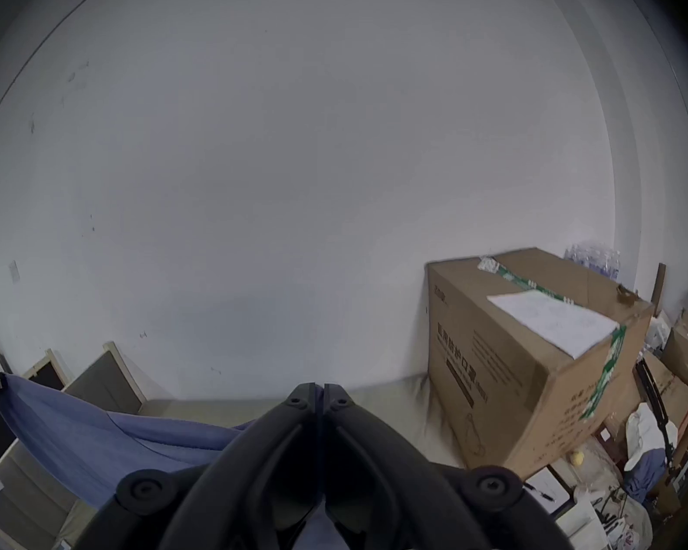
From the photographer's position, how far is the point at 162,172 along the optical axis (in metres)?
0.681

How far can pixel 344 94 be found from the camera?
2.205 ft

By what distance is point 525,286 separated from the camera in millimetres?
576

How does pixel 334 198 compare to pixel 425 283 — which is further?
pixel 425 283

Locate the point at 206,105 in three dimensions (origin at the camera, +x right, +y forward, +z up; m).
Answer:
(-0.451, 0.631, 0.594)

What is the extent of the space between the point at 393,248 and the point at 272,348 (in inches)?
23.72

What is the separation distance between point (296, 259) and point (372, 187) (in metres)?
0.352

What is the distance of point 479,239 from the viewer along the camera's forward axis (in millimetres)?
865

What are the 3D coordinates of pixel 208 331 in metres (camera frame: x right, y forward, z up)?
(-0.546, 0.883, -0.228)

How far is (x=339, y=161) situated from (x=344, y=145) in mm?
54

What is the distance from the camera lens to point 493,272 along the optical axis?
715 millimetres

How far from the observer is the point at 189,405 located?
3.063ft

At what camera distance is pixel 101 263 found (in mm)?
741

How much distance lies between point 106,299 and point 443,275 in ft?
4.705

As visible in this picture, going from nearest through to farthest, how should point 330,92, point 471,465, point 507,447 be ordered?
1. point 507,447
2. point 471,465
3. point 330,92

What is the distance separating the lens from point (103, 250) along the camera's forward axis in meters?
0.727

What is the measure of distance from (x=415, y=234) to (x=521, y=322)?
0.484 metres

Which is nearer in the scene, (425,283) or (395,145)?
(395,145)

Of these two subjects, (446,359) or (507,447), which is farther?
(446,359)

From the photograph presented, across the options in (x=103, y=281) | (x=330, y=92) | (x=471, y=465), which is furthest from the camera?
(x=103, y=281)

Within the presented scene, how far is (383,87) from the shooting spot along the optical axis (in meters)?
0.672

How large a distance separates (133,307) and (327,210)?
3.101 feet

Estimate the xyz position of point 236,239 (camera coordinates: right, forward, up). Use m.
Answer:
(-0.368, 0.790, 0.126)
